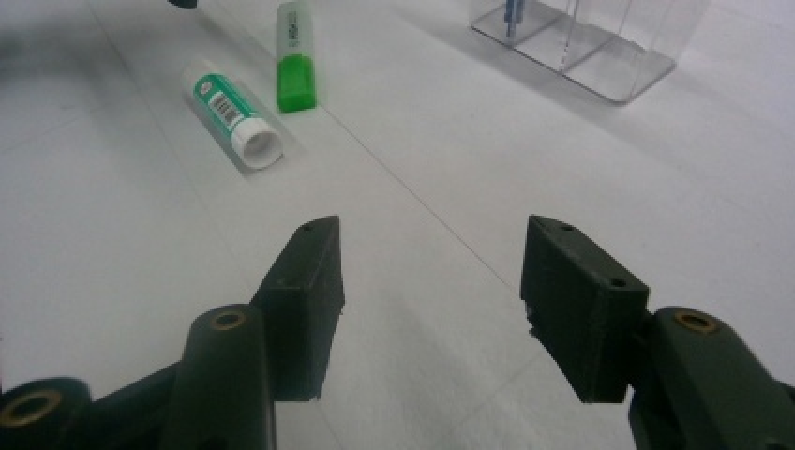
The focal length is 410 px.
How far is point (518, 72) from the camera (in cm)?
25.9
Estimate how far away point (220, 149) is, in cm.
24.5
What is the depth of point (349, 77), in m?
0.273
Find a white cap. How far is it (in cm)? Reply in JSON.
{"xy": [255, 137], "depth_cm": 21.9}
